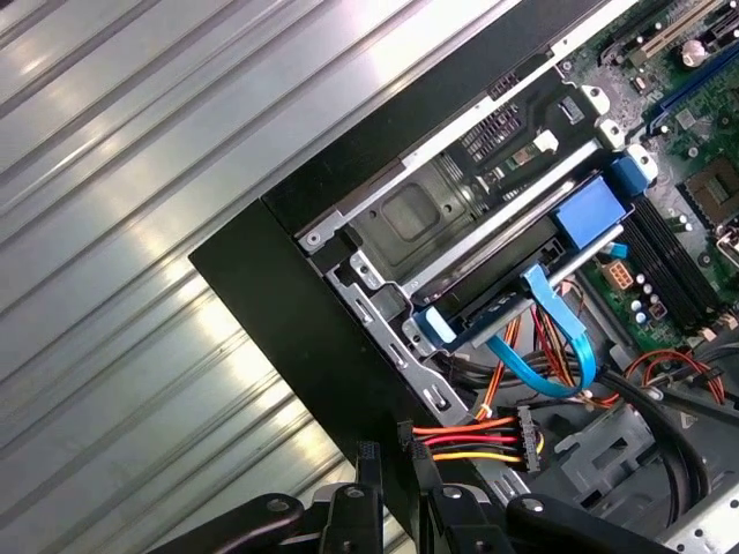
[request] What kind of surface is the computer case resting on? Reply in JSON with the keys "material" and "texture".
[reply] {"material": "metal", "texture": "ridged"}
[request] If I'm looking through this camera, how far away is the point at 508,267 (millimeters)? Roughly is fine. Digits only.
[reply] 199
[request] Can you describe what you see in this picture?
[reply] My gripper is over an open black computer case, with a bundle of coloured wires ending in a black connector near my fingertips, and a blue cable, a drive bay and a green circuit board further inside.
